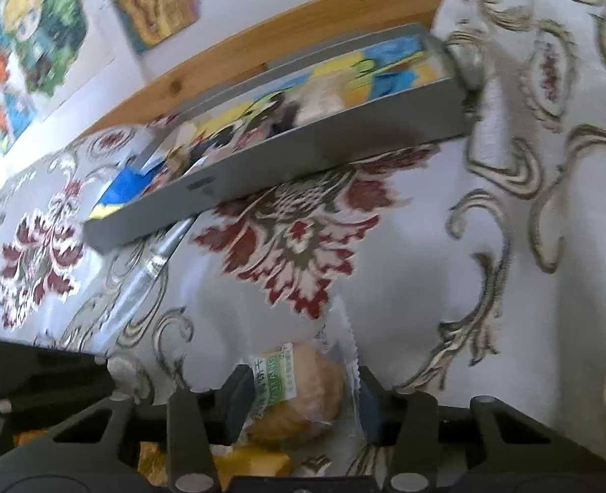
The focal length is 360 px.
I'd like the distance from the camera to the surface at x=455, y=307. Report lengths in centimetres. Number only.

14.1

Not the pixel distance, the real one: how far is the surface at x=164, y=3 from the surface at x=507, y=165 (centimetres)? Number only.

56.0

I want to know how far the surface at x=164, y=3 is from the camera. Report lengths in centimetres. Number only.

45.9

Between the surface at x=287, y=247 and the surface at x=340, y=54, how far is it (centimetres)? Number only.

31.5

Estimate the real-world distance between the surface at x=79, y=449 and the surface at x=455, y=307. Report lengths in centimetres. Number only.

13.9

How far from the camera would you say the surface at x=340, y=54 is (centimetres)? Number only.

40.2

